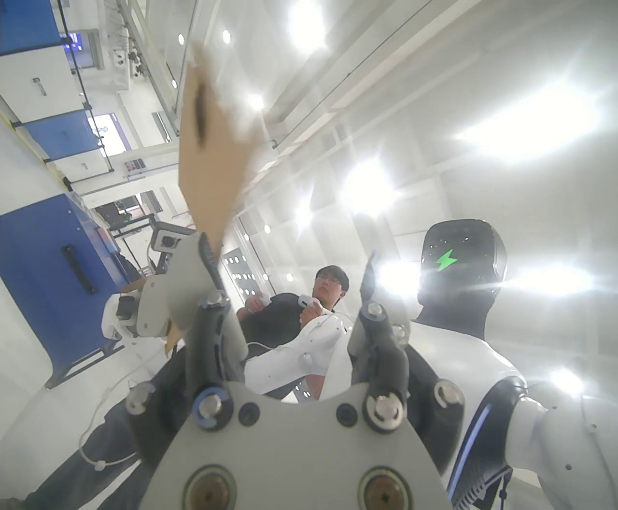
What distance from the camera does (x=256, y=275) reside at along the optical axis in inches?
303.29

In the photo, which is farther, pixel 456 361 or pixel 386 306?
pixel 456 361

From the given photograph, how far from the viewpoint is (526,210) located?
8.829 feet

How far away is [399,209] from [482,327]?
13.951ft

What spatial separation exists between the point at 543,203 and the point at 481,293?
3274 mm

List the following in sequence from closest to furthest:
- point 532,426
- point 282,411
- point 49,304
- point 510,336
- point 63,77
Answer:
1. point 282,411
2. point 532,426
3. point 49,304
4. point 63,77
5. point 510,336

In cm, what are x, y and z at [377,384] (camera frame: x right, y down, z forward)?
(2.2, 3.7, 6.5)

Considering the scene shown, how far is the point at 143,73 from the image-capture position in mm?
5299

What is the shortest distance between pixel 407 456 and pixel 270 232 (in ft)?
25.09

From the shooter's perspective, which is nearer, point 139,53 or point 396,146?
point 396,146

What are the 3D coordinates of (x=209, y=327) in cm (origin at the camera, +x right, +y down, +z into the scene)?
(-3.1, 2.5, 7.8)

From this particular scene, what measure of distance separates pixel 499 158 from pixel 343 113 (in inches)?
112.43

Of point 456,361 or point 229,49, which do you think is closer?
point 456,361

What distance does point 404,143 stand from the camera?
3.79 meters

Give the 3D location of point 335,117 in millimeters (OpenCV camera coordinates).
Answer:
(724, -2778, 4631)

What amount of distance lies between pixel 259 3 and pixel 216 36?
4.128 ft

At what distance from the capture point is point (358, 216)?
16.507ft

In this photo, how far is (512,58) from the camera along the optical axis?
7.382ft

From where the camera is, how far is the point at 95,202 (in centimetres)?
471.7

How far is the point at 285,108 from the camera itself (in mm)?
5119

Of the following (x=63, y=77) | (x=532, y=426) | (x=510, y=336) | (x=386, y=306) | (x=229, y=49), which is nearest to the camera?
(x=386, y=306)

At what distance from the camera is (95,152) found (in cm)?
410.6

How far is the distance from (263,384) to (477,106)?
12.791 ft
